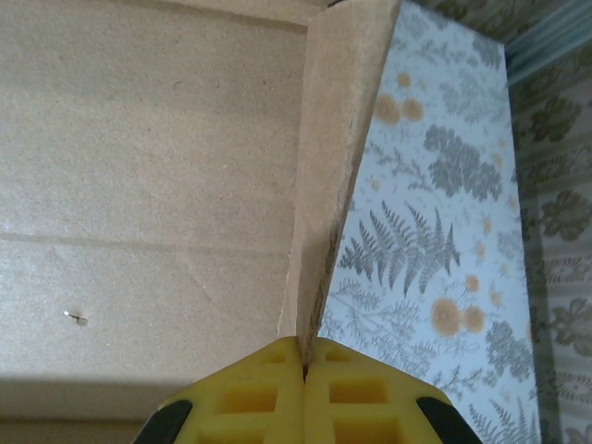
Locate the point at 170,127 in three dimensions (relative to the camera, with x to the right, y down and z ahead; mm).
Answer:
(-50, -37, 140)

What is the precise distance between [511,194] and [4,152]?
20.20 inches

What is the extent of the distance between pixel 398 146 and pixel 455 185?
3.51 inches

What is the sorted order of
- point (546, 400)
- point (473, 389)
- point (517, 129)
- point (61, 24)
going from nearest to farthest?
point (61, 24) < point (473, 389) < point (546, 400) < point (517, 129)

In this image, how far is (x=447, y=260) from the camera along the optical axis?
0.40 meters

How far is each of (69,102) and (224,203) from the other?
69mm

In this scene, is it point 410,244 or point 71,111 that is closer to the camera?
point 71,111

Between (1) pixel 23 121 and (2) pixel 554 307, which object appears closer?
(1) pixel 23 121

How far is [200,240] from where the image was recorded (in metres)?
0.14

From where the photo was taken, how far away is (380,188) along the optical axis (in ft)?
1.26

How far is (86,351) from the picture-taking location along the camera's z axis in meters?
0.14

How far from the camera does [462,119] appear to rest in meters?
0.46

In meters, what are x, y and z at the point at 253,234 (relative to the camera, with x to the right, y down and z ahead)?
(-0.018, 0.005, 0.144)

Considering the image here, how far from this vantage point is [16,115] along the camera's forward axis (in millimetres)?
133

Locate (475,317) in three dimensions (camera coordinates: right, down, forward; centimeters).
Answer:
(19.8, 10.7, 40.1)

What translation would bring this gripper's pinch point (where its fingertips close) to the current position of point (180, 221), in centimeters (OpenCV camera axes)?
(-4.8, -3.6, 4.9)

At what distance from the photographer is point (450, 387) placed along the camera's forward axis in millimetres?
368

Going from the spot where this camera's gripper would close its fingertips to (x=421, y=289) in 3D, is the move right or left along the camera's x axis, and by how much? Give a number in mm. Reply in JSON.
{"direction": "right", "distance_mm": 128}

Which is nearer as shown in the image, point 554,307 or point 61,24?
point 61,24

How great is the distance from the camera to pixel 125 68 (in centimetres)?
13.7

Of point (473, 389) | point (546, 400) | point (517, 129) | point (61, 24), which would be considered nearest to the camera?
point (61, 24)

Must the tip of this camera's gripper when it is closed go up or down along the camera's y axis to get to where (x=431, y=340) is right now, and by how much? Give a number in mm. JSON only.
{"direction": "down", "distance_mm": 87}

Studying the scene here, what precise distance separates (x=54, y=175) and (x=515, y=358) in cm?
47.3

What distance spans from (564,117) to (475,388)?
384 mm

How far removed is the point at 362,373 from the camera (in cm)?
7.2

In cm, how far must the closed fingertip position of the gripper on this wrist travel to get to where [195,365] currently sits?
7.1

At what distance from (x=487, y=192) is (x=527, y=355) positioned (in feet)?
0.65
